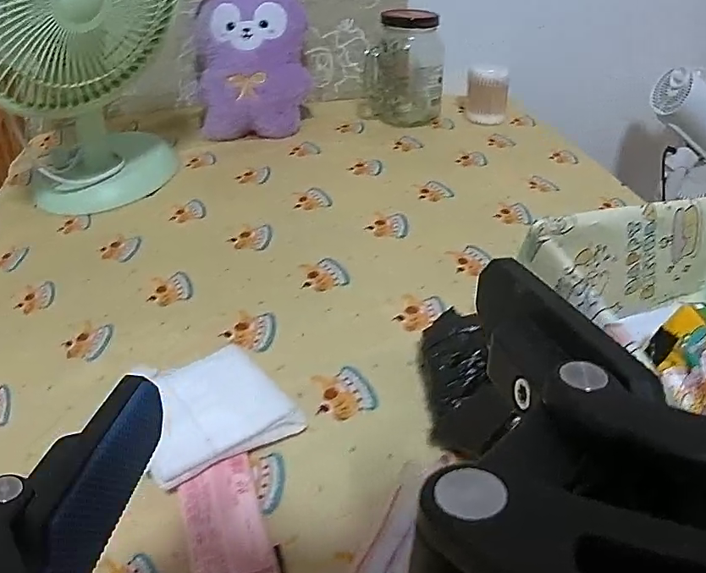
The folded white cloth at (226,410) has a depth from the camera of 26 centimeters.
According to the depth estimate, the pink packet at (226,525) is 23 centimeters from the camera.
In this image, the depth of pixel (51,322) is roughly 35 centimeters.
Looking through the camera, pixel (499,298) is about 10 centimeters away.
